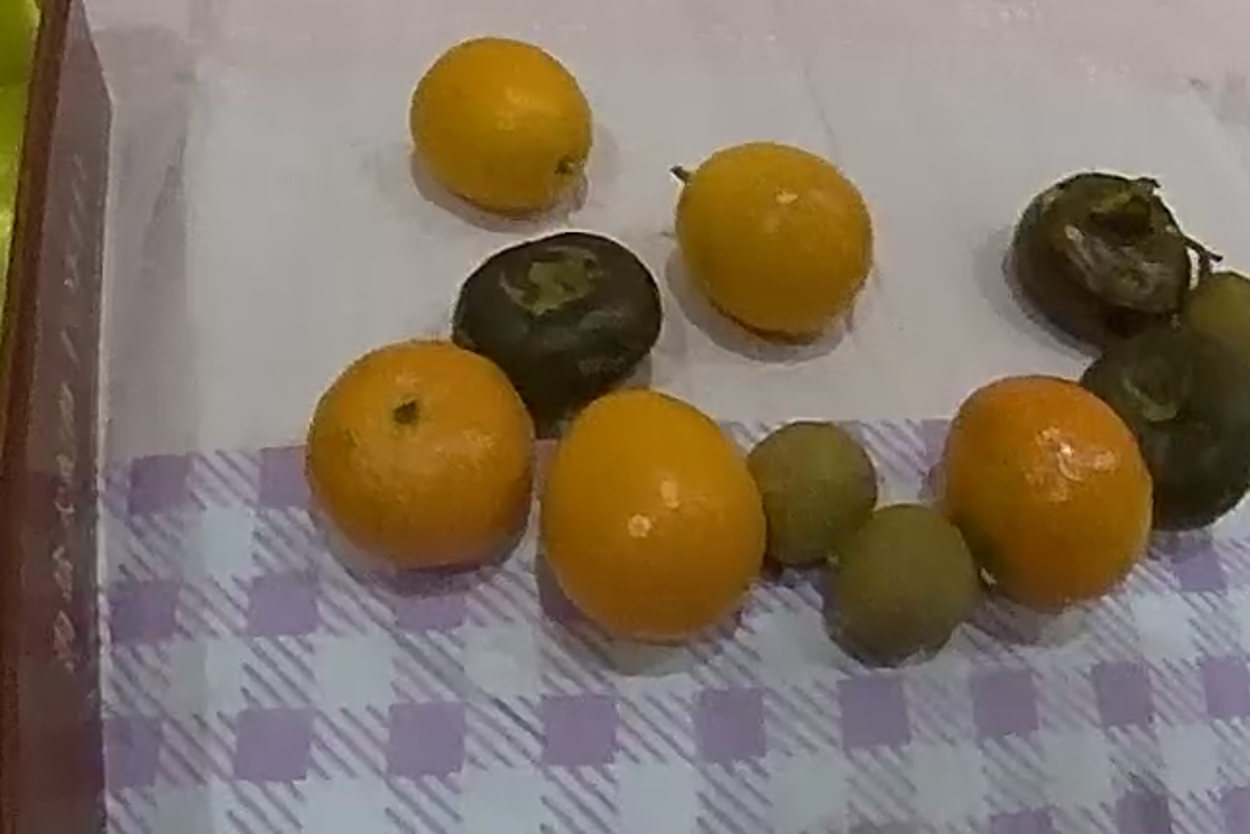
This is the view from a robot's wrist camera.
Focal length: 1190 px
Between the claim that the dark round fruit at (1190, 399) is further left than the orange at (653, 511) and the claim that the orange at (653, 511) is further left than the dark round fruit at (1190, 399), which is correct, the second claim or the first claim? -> the second claim
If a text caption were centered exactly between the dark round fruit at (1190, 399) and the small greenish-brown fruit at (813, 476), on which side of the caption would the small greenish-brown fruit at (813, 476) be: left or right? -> left
